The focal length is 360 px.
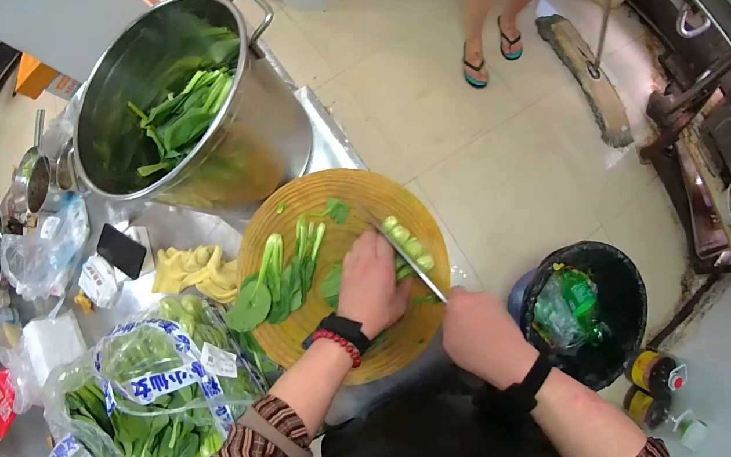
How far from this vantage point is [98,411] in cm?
46.7

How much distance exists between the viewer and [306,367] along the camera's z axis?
386 mm

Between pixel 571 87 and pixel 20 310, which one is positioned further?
pixel 571 87

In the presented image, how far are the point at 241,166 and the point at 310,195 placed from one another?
0.452 ft

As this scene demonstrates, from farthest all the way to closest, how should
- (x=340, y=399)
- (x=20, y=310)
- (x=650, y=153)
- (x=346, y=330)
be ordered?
(x=650, y=153)
(x=20, y=310)
(x=340, y=399)
(x=346, y=330)

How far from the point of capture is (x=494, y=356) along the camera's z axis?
0.327m

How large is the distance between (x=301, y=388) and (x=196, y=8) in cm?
78.6

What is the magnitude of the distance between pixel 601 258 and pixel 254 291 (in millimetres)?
937

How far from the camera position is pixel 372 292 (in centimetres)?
44.8

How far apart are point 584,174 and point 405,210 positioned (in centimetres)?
121.3

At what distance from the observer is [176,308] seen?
0.529m

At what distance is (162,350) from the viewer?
51.7 centimetres

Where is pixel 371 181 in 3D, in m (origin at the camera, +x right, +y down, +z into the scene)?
(0.010, -0.072, 0.551)

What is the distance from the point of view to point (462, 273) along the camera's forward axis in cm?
135.7

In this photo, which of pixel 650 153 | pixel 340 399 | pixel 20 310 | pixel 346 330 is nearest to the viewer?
pixel 346 330

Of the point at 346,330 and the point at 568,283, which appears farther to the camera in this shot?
the point at 568,283

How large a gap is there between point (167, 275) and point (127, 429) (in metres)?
0.325

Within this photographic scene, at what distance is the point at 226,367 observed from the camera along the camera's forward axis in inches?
20.69

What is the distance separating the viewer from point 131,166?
0.575 meters

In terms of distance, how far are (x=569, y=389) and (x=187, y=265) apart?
0.646 metres

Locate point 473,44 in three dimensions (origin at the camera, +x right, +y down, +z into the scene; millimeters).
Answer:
(476, -784, 1330)

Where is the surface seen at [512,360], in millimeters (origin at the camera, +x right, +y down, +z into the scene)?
(149, 129, 316)
